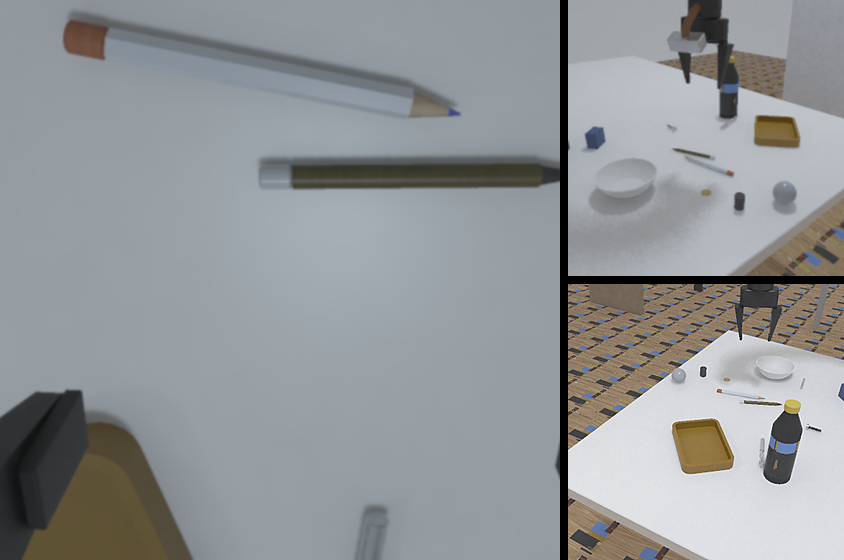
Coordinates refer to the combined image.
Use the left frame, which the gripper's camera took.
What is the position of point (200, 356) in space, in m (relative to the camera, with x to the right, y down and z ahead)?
(-0.033, 0.032, 0.301)

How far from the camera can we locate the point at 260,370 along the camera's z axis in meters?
0.303

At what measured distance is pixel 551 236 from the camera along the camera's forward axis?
27.3cm

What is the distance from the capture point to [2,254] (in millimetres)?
285

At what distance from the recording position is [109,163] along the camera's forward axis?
26.8 cm

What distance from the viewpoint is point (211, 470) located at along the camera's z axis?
1.070 feet

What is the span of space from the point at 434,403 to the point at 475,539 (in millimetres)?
82

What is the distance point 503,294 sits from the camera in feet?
0.932

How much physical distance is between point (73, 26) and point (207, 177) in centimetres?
6.7

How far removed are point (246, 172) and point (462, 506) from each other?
0.184 metres

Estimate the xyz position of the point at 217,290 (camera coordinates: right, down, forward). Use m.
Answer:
(-0.025, 0.004, 0.288)

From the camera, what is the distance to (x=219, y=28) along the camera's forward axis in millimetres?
246

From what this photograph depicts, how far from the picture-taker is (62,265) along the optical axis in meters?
0.286

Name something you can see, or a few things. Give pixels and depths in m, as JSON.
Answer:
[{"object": "pen", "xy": [412, 177], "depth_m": 0.256}, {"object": "pencil", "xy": [249, 71], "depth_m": 0.242}]
